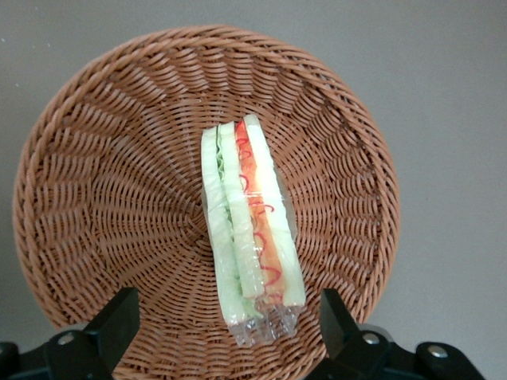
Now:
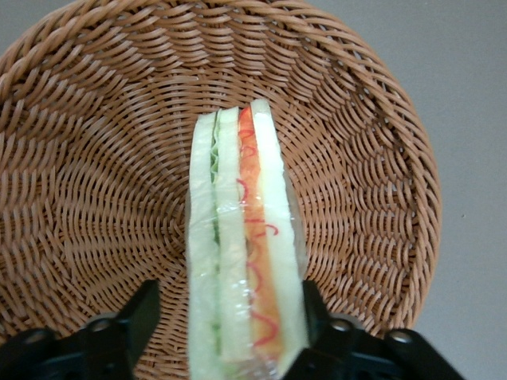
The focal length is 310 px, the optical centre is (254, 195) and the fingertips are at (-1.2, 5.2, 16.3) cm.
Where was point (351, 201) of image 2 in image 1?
[331, 191]
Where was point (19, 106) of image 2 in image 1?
[66, 132]
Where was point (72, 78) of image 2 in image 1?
[104, 108]
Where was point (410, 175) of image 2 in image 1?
[372, 166]
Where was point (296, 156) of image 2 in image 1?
[282, 157]
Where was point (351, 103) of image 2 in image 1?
[323, 113]
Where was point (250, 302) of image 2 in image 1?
[259, 258]
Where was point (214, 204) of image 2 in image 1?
[224, 194]
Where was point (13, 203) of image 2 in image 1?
[61, 208]
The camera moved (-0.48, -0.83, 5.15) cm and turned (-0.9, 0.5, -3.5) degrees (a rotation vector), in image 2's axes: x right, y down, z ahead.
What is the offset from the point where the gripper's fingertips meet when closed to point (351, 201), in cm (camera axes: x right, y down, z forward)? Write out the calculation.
Match in image 1: (331, 191)
Lens distortion: small
Without the rotation = (331, 191) rotated by (0.9, -0.5, 3.5) degrees = (328, 191)
Shift in x = 328 - 351 = -23 px
Pixels from centre = 328 - 254 = 74 px
Depth = (focal length · move right - pixels from centre · move ahead) / shift = (310 · (-0.48) - 74 · 5.15) / (-23) = (-148.8 - 381.1) / (-23) = -529.9 / (-23) = 23.0 cm
Right of the camera = (x - centre x) · depth / focal length = (351 - 254) · 23.0 / 310 = 7.2 cm
Down from the camera = (y - centre y) · depth / focal length = (201 - 195) · 23.0 / 310 = 0.4 cm
From the fingertips = (right, down, depth) - fingertips = (7.2, 0.4, 23.0) - (-1.2, 5.2, 16.3) = (8.4, -4.8, 6.7) cm
If I closed now, would that point be between the fingertips? no
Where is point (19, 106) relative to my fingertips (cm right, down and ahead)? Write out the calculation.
Match in image 1: (66, 132)
Lens distortion: small
Without the rotation = (66, 132) rotated by (0.9, -0.5, 3.5) degrees = (66, 115)
Shift in x = 66 - 19 = 47 px
Pixels from centre = 66 - 254 = -188 px
Depth = (focal length · move right - pixels from centre · move ahead) / shift = (310 · (-0.48) - (-188) · 5.15) / 47 = (-148.8 - (-968.2)) / 47 = 819.4 / 47 = 17.4 cm
Right of the camera = (x - centre x) · depth / focal length = (19 - 254) · 17.4 / 310 = -13.2 cm
Down from the camera = (y - centre y) · depth / focal length = (106 - 195) · 17.4 / 310 = -5.0 cm
From the fingertips = (right, down, depth) - fingertips = (-13.2, -5.0, 17.4) - (-1.2, 5.2, 16.3) = (-12.0, -10.2, 1.1) cm
If I closed now, would that point be between the fingertips? no
